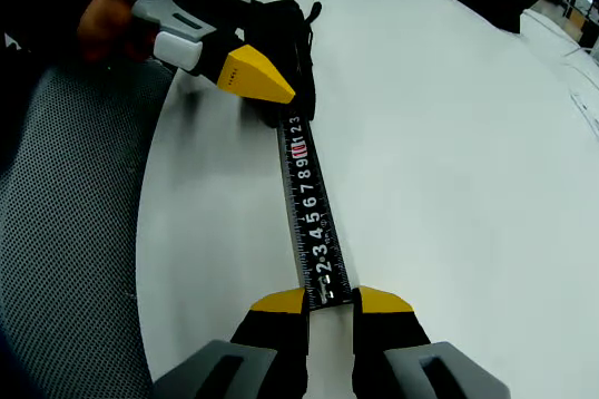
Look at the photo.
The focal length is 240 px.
the tape measure measured width (meters) = 0.024
range to the tape measure (meters) = 0.116
